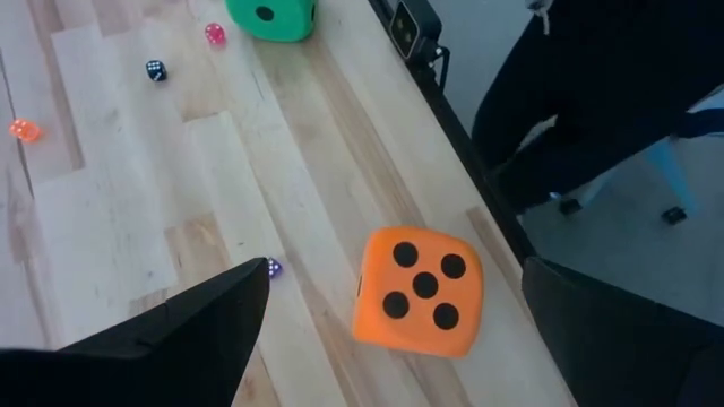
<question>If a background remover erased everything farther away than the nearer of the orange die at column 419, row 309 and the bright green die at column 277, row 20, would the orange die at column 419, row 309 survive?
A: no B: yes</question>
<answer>B</answer>
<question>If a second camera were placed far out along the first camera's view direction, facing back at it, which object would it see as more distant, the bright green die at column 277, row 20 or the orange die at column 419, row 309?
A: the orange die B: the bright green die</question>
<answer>A</answer>
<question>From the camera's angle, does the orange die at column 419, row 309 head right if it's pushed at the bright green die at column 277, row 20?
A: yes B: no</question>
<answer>B</answer>
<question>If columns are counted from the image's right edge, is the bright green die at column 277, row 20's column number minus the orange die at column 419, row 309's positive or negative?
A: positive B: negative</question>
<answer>A</answer>
